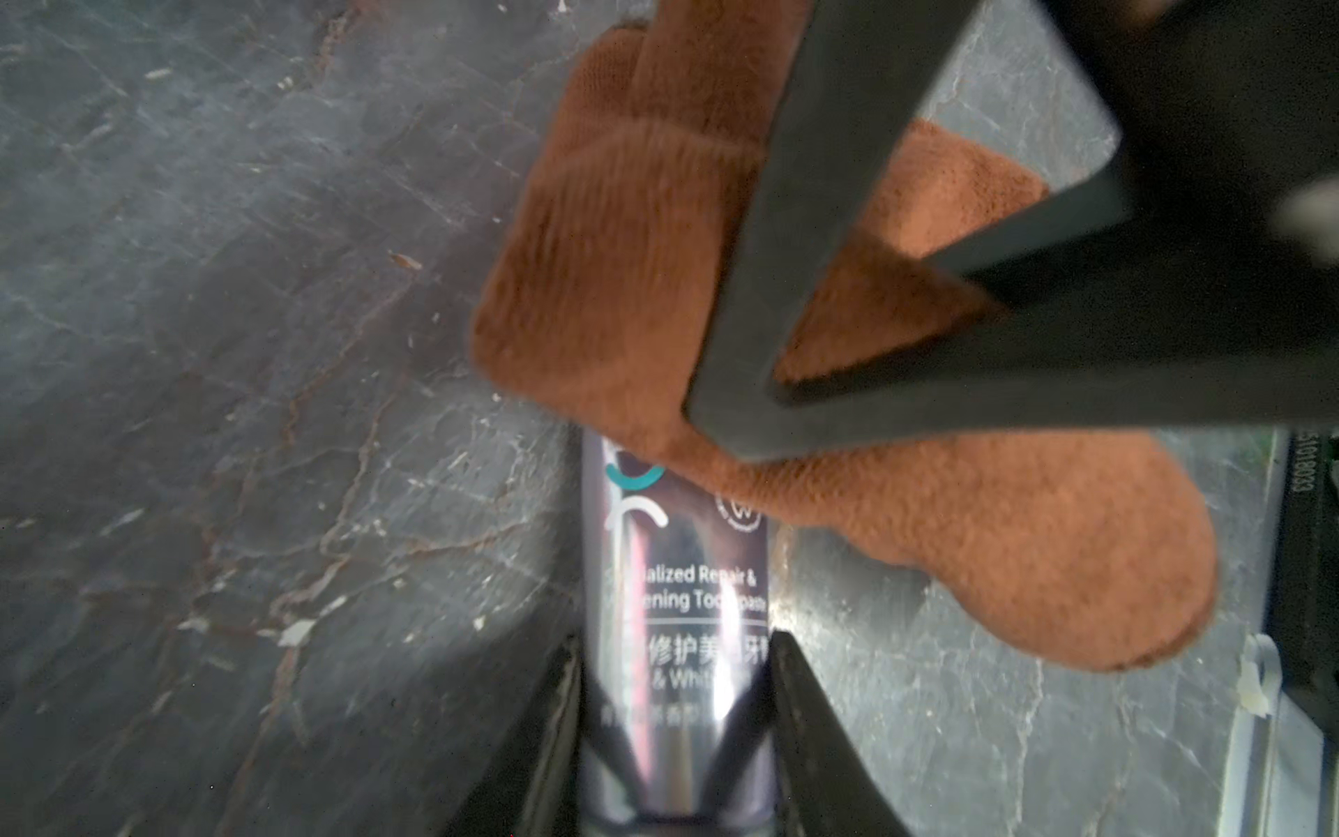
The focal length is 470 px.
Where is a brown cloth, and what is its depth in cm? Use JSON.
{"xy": [1057, 527], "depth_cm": 7.5}
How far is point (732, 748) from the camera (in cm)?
7.8
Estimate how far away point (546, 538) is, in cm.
10.3
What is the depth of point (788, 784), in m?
0.074
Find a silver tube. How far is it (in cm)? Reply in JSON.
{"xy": [676, 547], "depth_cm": 8.5}
